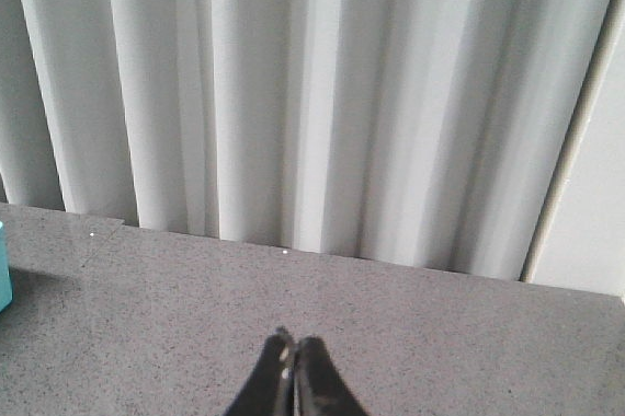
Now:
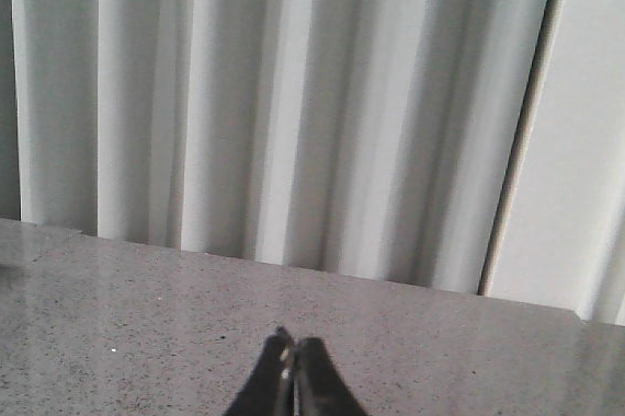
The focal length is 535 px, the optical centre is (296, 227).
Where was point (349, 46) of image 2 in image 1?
[383, 31]
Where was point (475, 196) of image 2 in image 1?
[520, 187]
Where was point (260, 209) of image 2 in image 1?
[295, 198]
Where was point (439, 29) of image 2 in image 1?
[485, 12]
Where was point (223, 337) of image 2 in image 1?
hidden
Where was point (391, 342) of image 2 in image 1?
[428, 353]
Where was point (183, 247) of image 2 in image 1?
[222, 237]
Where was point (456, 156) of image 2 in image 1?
[502, 143]
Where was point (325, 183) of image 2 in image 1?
[360, 172]
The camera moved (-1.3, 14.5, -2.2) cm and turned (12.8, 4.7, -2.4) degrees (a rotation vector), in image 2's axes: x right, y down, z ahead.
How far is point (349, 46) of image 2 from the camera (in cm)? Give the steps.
In image 1: (383, 31)
Lens distortion: small
Without the rotation = (383, 31) rotated by (-12.8, -4.7, 2.4) degrees = (340, 162)
Shift in y = 162 − 46 = 116 px
Pixels from centre = 162 − 227 = -65 px
Depth = (focal length × move down − pixels from centre × move ahead) / shift = (535 × 14.5 − (-65) × (-2.2)) / 116 = (7757.5 − 143) / 116 = 7614.5 / 116 = 65.6 cm
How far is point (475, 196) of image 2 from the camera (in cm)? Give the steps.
In image 1: (520, 187)
Lens distortion: small
Without the rotation = (520, 187) rotated by (-12.8, -4.7, 2.4) degrees = (471, 315)
Shift in y = 315 − 196 = 119 px
Pixels from centre = 315 − 227 = 88 px
Depth = (focal length × move down − pixels from centre × move ahead) / shift = (535 × 14.5 − 88 × (-2.2)) / 119 = (7757.5 − (-193.6)) / 119 = 7951.1 / 119 = 66.8 cm
